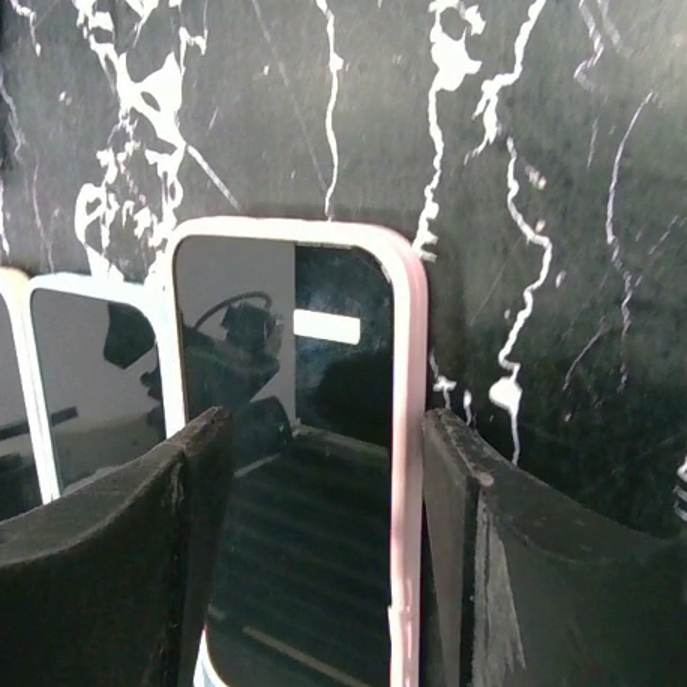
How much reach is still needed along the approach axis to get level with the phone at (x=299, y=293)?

~2.6cm

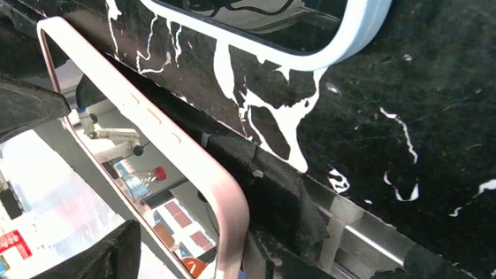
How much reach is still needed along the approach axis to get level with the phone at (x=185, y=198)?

~2.2cm

